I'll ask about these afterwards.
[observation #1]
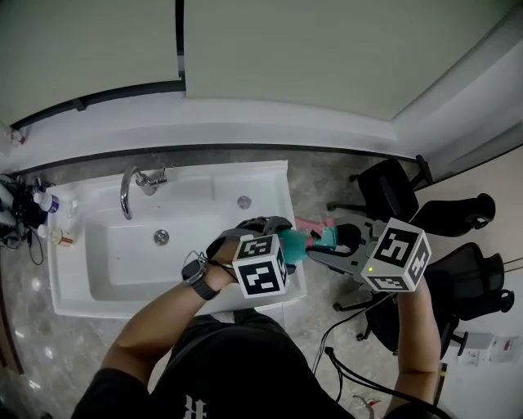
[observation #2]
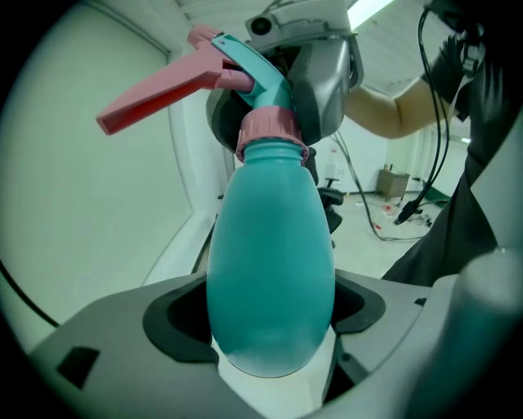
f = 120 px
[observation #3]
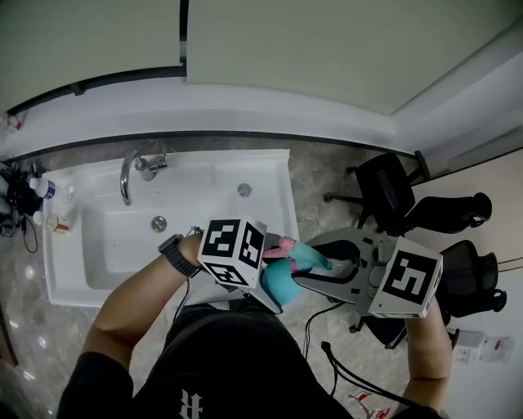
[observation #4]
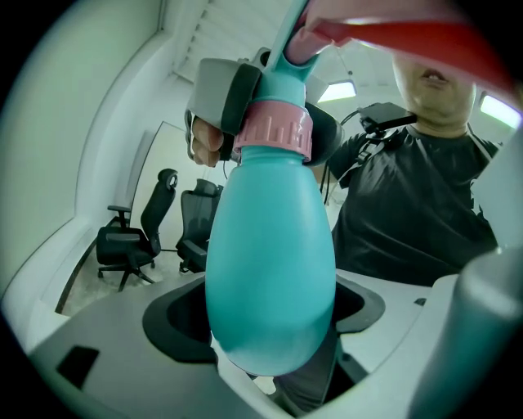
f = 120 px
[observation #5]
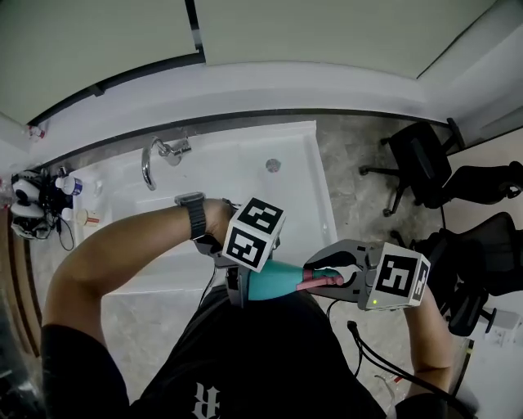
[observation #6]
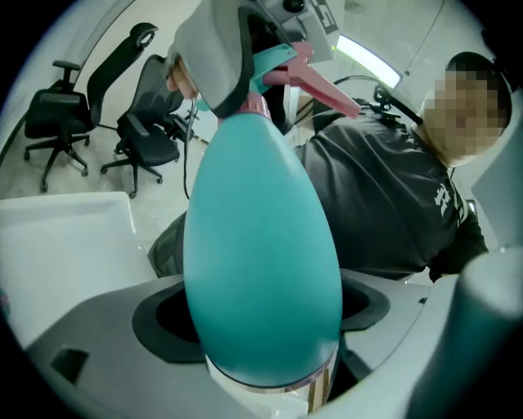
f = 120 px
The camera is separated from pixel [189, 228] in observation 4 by 45 in.
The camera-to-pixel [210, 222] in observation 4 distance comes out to 58 in.
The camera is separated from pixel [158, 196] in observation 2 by 39 in.
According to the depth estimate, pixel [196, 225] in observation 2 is 56 in from the camera.
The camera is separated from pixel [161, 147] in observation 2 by 39 in.
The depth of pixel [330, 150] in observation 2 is 83 in.
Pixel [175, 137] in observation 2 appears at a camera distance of 45 in.
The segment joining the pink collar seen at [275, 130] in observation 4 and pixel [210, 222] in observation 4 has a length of 62 in.
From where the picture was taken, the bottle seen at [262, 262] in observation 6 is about 2 in away.
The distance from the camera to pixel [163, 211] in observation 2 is 41 in.
